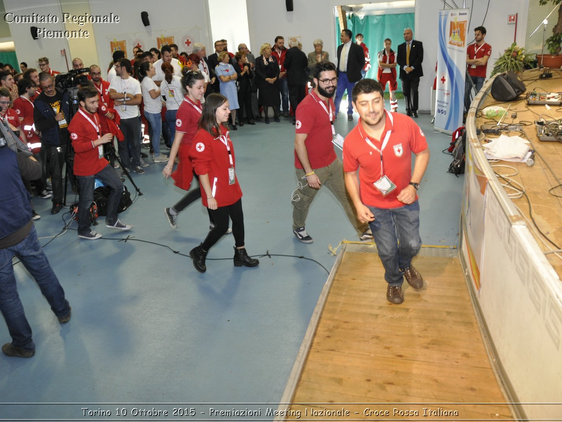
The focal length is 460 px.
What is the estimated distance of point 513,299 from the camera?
2261mm

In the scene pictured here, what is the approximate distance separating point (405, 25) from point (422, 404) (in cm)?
1291

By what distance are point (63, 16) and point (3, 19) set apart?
2.60 m

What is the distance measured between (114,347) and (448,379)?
90.1 inches

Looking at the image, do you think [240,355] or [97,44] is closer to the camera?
[240,355]

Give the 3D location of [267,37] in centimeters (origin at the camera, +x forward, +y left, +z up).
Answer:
(1229, 37, 467)

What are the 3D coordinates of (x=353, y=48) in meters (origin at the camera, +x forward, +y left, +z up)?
(9.96, -1.57, 3.53)

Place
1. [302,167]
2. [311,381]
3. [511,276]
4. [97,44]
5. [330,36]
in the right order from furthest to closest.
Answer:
[97,44]
[330,36]
[302,167]
[311,381]
[511,276]

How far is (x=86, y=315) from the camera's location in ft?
12.3

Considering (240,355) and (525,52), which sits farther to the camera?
(525,52)

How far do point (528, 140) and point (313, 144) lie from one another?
1869 mm

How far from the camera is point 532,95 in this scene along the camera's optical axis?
563 cm

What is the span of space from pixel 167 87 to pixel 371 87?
5563mm

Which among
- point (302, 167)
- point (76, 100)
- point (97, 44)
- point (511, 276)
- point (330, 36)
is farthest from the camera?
point (97, 44)

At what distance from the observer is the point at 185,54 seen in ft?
33.2

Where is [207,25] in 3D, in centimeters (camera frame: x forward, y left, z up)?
(1275, 206, 521)

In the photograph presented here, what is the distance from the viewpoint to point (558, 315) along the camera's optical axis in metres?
1.70

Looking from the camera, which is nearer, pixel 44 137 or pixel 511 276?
pixel 511 276

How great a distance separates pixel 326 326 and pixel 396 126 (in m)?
1.45

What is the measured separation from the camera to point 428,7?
33.6ft

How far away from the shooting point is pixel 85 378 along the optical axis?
3025mm

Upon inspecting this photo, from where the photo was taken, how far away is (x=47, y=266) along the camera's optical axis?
11.0 ft

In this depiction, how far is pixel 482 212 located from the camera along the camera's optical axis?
9.75 feet
